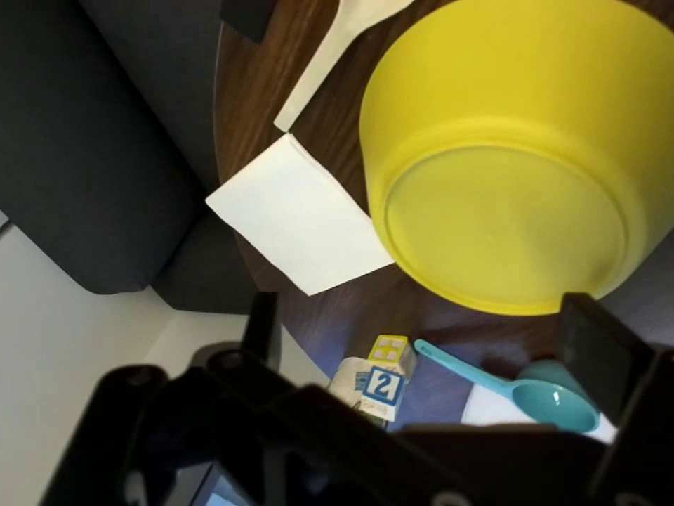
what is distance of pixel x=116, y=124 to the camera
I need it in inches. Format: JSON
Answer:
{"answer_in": 50.3}
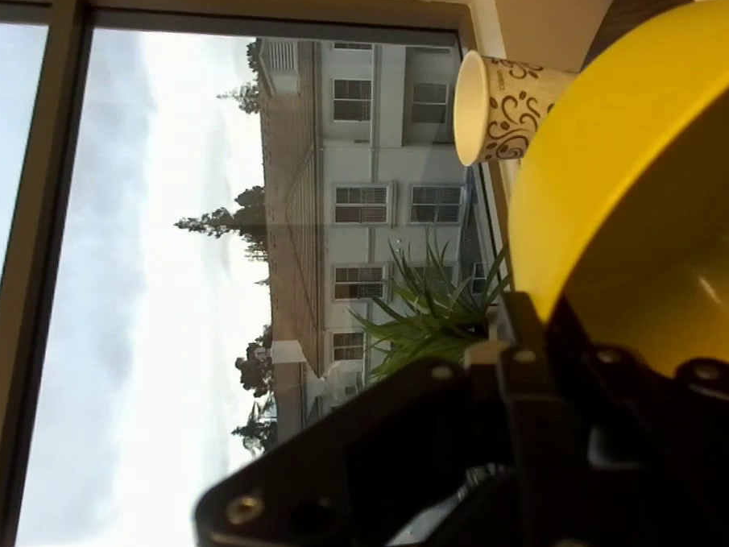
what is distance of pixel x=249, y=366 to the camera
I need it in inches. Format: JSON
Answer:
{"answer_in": 51.4}
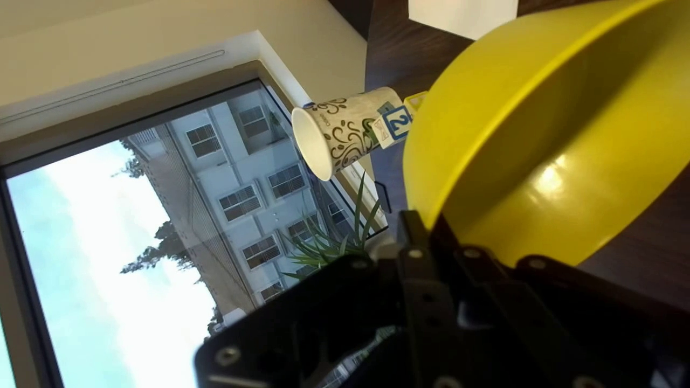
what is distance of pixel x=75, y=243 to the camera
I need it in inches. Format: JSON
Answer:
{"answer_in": 49.4}
